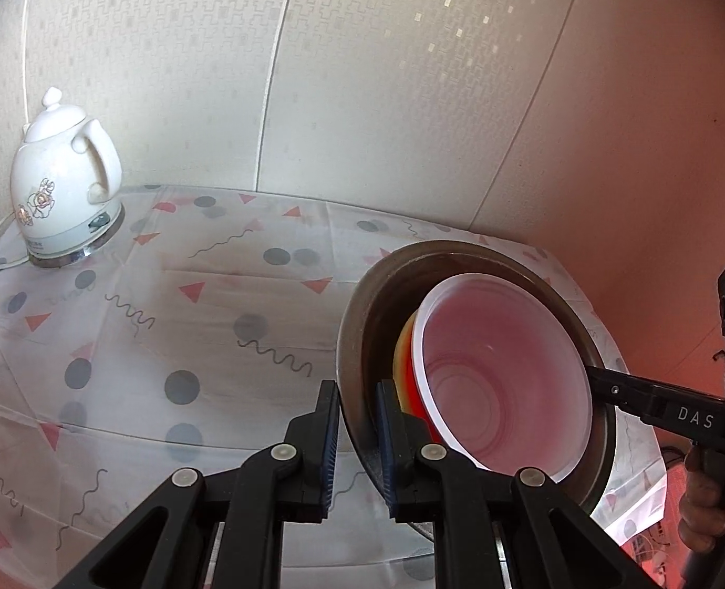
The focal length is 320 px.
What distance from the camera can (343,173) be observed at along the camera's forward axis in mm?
461

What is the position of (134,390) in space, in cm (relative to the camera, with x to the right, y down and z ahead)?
(-18.4, 7.6, 20.4)

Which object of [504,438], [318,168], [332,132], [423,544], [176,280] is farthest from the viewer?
[318,168]

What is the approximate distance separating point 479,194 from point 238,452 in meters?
0.541

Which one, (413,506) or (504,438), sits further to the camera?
(504,438)

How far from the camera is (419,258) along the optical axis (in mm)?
174

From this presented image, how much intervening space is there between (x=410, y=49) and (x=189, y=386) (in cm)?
45.9

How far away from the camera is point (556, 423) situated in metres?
0.148

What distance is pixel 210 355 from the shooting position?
25.0 cm

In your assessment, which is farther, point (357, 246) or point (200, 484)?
point (357, 246)

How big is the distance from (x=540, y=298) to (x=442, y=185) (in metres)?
0.370

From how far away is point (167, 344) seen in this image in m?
0.242

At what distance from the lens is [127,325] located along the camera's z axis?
0.786ft

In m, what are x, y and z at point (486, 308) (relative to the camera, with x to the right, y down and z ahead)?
(0.073, 0.008, 0.179)

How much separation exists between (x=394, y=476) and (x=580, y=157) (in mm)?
687

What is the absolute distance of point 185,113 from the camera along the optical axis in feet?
1.086

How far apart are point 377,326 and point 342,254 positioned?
0.824 feet

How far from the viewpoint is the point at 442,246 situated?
0.184m

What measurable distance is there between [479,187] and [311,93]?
0.328 meters

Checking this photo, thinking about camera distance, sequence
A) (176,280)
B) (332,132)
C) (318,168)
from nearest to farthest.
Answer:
1. (176,280)
2. (332,132)
3. (318,168)

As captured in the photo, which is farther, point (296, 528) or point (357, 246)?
point (357, 246)

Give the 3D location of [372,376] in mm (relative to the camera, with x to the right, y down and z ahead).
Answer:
(4, 34, 131)

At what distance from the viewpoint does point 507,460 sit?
150mm
